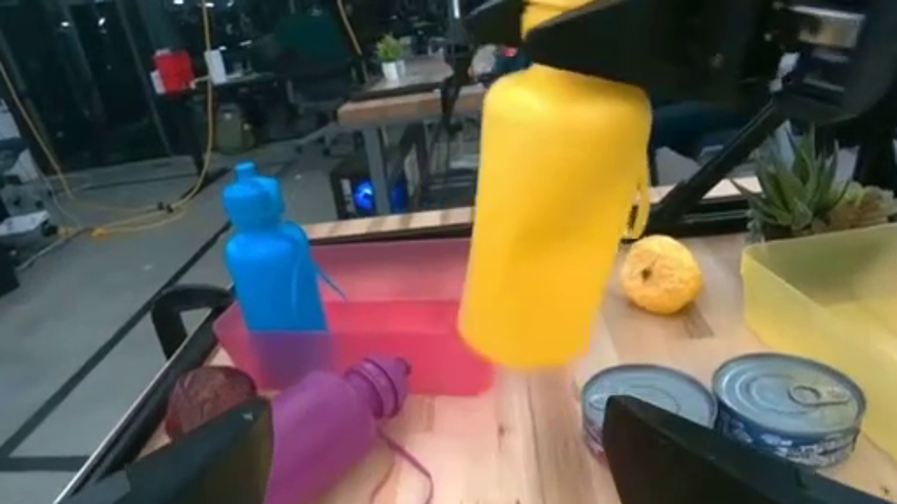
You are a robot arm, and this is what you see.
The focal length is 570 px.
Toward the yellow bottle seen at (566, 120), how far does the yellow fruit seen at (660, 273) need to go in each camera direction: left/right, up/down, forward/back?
17.3 cm left, 3.6 cm up and 29.0 cm back
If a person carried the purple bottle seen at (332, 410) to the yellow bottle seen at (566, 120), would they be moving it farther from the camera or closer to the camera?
Closer
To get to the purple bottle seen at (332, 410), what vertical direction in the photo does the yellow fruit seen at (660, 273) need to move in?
Down
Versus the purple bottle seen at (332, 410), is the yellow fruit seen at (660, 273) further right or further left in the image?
Right
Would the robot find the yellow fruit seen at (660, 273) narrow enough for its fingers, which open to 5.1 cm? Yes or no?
No
